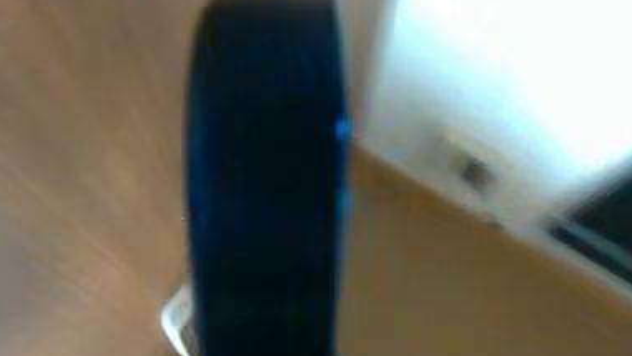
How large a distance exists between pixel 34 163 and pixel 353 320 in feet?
2.502

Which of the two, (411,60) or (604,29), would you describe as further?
(411,60)

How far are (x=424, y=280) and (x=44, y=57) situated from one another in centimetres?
86.4

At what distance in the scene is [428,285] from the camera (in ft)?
3.275

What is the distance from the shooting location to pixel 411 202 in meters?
1.094

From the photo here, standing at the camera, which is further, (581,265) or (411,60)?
(581,265)

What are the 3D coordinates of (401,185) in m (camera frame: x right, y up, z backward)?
(0.171, -0.015, -1.104)

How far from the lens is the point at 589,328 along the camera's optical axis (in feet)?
3.161

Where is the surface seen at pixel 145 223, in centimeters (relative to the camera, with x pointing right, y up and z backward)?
(-13.8, -3.7, -42.8)

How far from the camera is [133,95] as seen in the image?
317 millimetres

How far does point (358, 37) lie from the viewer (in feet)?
2.250

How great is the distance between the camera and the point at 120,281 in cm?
45.0

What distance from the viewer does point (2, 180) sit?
257 mm

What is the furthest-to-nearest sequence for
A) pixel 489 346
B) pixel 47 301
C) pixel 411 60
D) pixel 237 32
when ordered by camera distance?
pixel 489 346 → pixel 411 60 → pixel 47 301 → pixel 237 32

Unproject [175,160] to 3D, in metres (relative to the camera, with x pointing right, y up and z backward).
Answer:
(-0.110, 0.014, -0.417)

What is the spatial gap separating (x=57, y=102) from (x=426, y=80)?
0.648 metres

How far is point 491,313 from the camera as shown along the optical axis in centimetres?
97.2

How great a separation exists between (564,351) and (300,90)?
40.52 inches

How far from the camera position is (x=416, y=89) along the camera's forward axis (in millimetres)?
861

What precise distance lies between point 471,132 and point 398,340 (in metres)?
0.374

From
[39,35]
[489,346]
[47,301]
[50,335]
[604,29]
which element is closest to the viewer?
[39,35]

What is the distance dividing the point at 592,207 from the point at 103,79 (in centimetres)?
83.8

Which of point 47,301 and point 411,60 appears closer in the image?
point 47,301
